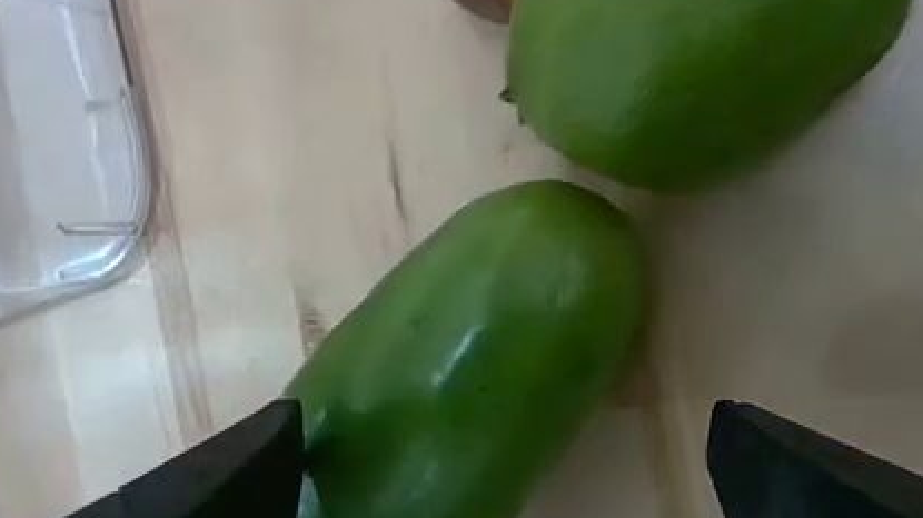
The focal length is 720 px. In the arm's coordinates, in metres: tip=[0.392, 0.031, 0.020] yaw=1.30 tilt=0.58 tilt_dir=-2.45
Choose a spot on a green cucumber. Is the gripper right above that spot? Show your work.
Green cucumber: at (450, 421)
Spot straight below the gripper: (511, 429)
Offset right in the picture ≈ -0.007 m
Offset up in the picture ≈ 0.002 m
Picture right, in the arm's axes = (cos(yaw), sin(yaw)) = (cos(1.30), sin(1.30)) = (0.267, 0.964)
Picture up, in the arm's axes = (-sin(yaw), cos(yaw)) = (-0.964, 0.267)
Move = offset right × picture right + offset up × picture up = -0.007 × (0.267, 0.964) + 0.002 × (-0.964, 0.267) = (-0.004, -0.006) m
New position = tip + move = (0.392, 0.031) + (-0.004, -0.006) = (0.388, 0.025) m
Distance to move = √((-0.004)² + (-0.006)²) = 0.007 m
Lined up (within 0.02 m)? 0.007 < 0.02, so yes
